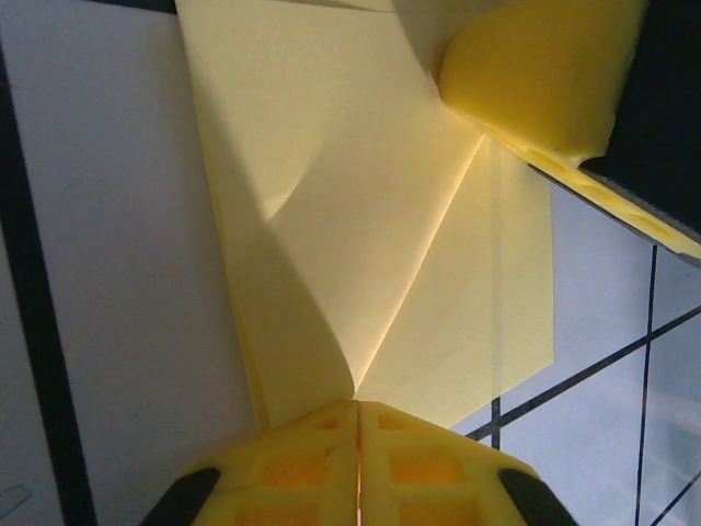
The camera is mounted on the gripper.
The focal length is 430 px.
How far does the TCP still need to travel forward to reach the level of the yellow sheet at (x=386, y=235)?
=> 1.8 centimetres
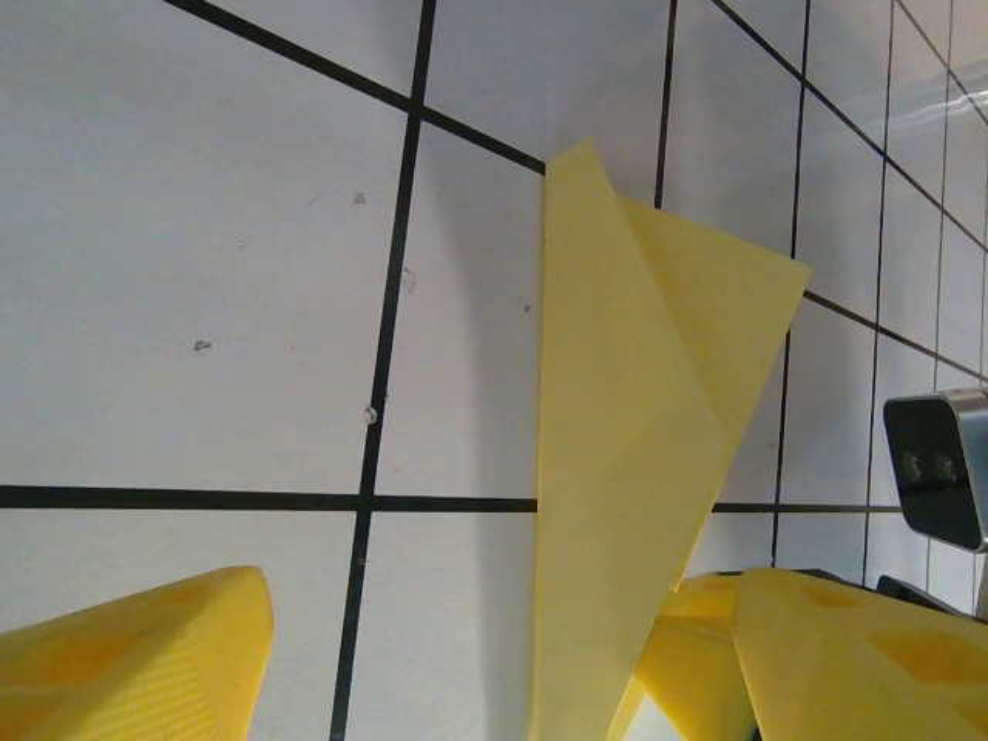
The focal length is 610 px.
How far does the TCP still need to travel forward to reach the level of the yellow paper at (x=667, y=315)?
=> 9.8 centimetres
